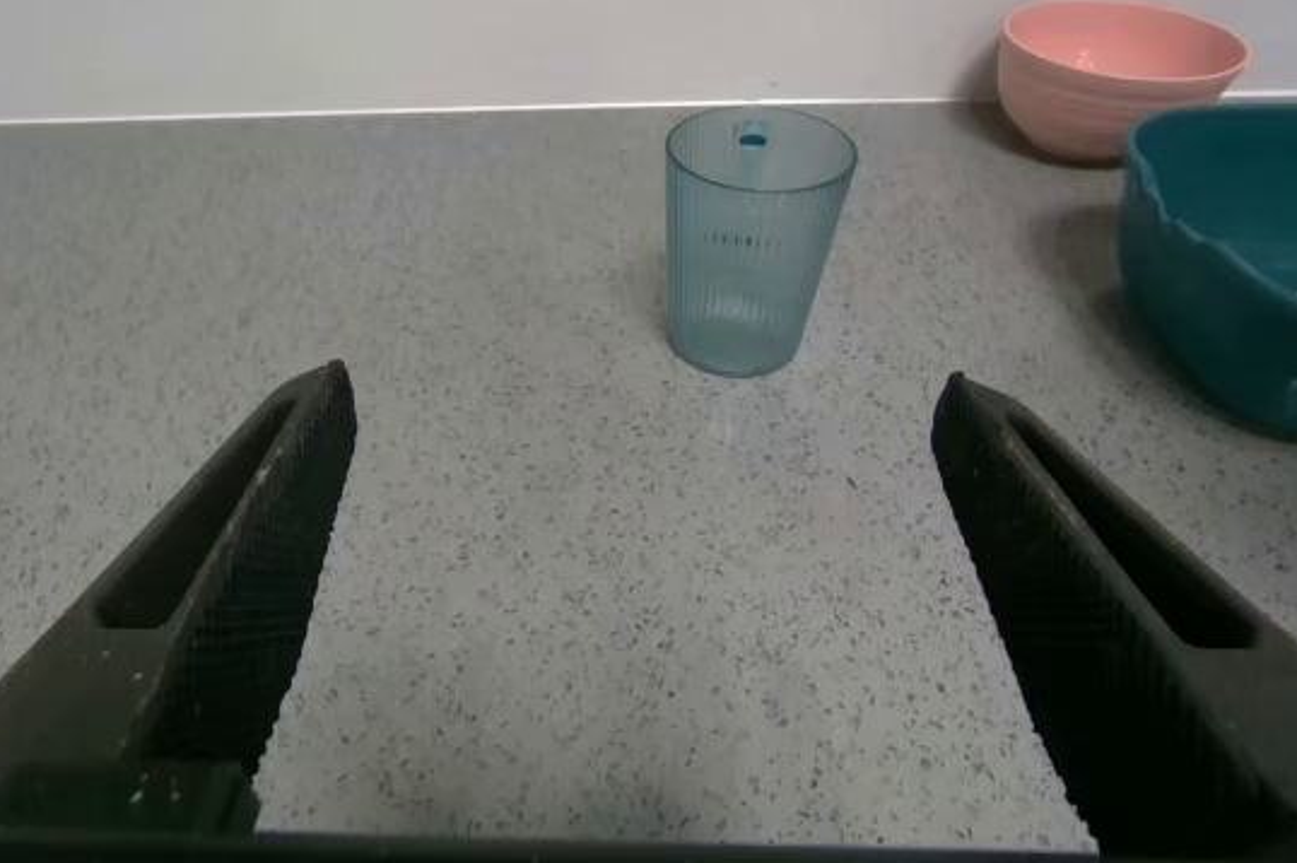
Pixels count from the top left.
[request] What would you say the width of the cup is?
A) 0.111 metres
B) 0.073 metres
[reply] B
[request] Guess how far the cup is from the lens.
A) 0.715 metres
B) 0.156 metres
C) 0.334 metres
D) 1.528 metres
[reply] C
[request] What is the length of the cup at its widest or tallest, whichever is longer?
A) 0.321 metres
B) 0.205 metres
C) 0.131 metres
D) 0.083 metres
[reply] C
